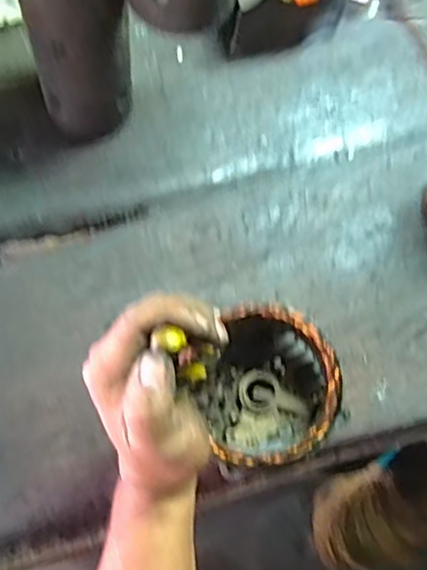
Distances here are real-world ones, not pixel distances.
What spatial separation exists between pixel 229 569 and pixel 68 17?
1132mm

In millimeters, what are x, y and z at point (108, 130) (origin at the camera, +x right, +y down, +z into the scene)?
(-109, -159, 630)

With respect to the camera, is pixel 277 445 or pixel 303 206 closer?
pixel 277 445

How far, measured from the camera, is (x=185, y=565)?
0.364 metres

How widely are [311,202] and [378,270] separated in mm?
98

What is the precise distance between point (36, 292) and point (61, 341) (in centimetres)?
5.6

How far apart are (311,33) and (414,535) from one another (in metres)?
1.091

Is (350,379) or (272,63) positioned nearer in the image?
(350,379)

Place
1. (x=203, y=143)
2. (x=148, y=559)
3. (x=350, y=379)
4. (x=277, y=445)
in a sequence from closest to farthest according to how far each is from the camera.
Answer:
(x=148, y=559), (x=277, y=445), (x=350, y=379), (x=203, y=143)

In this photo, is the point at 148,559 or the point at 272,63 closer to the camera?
the point at 148,559

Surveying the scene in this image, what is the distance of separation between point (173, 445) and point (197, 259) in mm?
301

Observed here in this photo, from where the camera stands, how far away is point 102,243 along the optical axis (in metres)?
0.608

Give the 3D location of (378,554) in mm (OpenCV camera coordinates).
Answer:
(360, 591, 1273)

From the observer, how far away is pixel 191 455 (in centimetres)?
34.3

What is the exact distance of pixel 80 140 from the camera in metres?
0.634

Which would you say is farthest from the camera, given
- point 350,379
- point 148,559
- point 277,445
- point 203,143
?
point 203,143

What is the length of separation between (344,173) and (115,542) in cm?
44.2

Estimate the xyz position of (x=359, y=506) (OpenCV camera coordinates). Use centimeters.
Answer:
(32.1, 48.9, 128.8)

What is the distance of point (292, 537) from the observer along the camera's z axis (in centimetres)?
128.2

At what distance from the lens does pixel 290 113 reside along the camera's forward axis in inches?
26.04

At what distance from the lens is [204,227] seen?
61.5 cm

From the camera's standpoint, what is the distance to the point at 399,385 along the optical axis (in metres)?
0.578

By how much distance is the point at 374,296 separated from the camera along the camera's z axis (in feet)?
1.987
